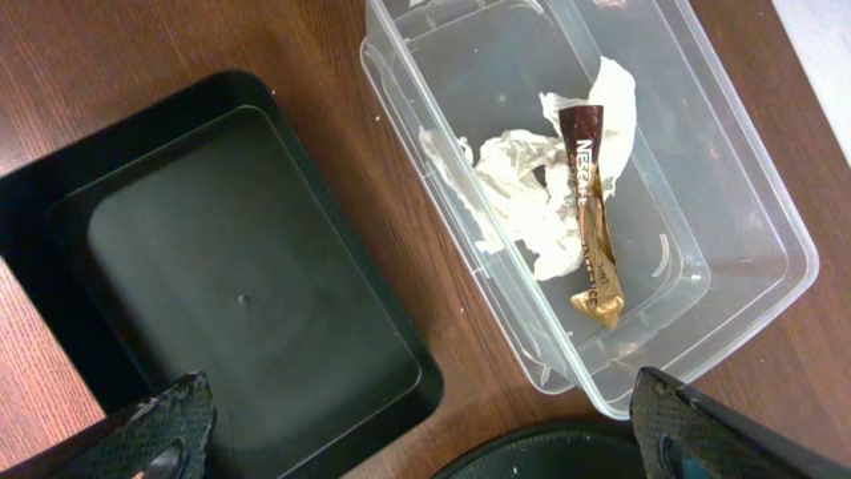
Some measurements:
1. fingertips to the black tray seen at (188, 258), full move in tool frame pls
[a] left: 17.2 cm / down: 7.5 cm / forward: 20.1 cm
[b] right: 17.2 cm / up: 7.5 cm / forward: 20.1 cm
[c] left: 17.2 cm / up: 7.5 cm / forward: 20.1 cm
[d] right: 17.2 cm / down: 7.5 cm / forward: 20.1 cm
[a]
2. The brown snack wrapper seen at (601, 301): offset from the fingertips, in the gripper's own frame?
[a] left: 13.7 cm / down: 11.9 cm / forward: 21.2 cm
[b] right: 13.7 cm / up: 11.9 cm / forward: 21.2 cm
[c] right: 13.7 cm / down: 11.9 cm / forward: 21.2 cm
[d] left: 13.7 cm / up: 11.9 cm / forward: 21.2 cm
[c]
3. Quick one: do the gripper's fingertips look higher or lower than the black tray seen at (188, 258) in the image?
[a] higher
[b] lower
[b]
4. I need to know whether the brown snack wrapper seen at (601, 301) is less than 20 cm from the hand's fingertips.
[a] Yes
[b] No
[b]
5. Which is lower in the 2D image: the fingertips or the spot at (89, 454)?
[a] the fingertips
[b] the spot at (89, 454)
[b]
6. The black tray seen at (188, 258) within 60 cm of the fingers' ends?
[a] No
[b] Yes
[b]
